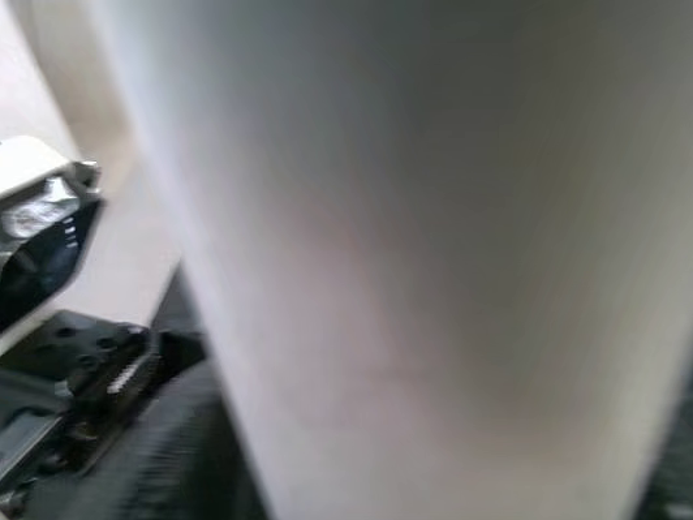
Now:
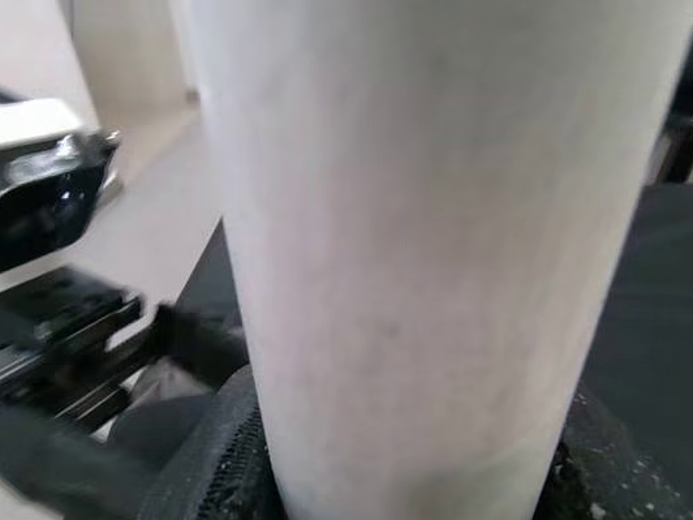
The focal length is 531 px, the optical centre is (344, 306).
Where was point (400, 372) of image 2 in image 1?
out of view
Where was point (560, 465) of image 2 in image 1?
on the gripper
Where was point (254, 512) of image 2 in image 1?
on the gripper
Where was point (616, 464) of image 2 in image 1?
on the gripper
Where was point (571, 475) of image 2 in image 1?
on the gripper
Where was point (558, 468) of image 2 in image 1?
on the gripper
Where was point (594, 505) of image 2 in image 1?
on the gripper
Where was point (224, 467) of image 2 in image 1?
on the gripper
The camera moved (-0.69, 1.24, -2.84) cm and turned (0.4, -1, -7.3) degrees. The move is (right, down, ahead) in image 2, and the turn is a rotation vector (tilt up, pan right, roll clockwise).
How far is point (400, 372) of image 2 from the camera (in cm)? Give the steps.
Match in image 1: out of view, so can't triangulate
Estimated depth: about 5.0 cm
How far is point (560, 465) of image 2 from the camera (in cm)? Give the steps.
Match in image 1: it moves with the camera, so can't triangulate
Estimated depth: about 6.4 cm
